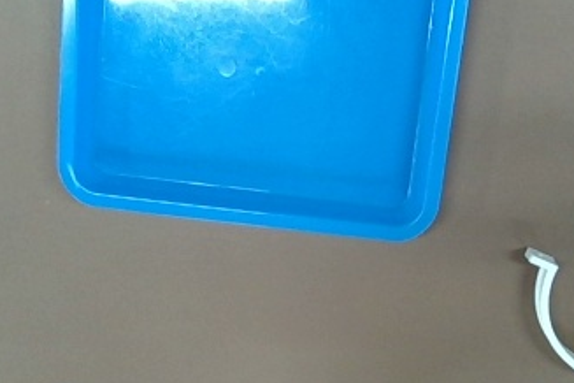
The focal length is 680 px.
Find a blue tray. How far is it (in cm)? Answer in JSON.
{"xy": [93, 79], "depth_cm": 59.6}
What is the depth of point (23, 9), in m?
0.591
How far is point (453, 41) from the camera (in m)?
0.560
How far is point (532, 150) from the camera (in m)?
0.599
